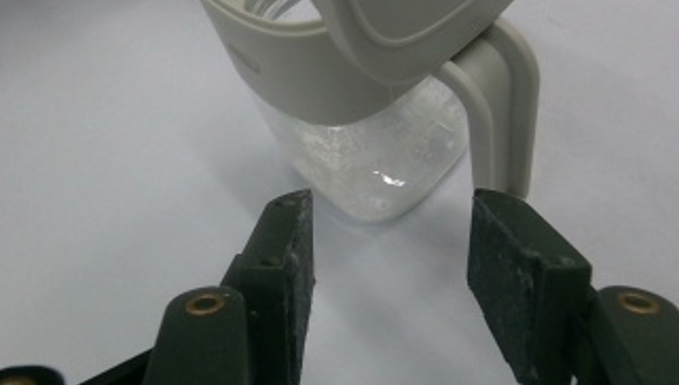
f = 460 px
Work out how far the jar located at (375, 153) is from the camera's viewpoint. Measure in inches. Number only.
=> 8.2
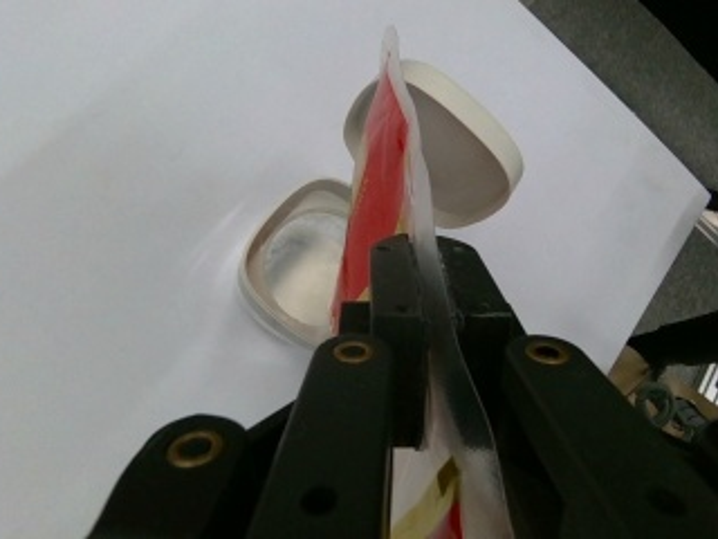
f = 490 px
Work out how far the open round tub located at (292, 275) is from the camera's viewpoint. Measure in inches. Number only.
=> 13.0
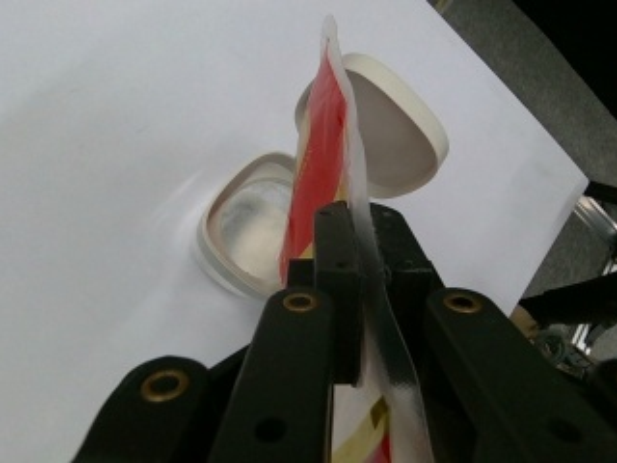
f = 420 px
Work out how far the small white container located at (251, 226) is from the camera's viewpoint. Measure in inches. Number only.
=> 13.0
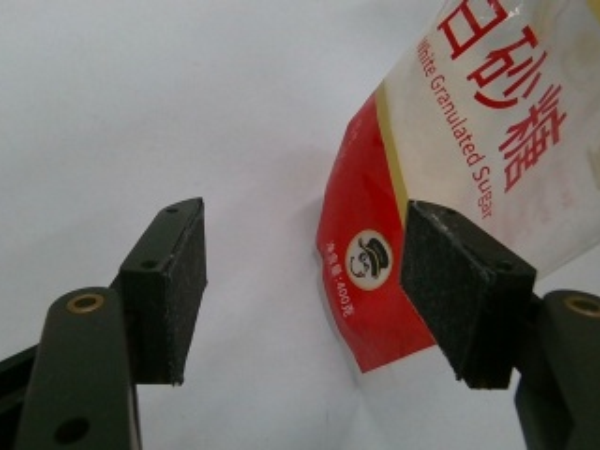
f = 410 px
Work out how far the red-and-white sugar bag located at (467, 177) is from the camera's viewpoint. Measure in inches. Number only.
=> 5.1
